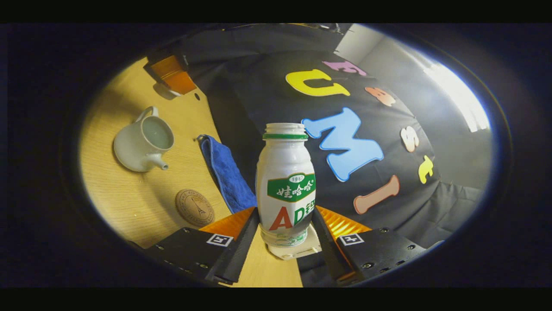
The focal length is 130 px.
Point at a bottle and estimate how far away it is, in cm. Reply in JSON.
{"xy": [284, 177], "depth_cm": 10.3}
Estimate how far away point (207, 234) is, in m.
0.07
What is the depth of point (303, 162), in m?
0.11
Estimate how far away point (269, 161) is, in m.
0.11
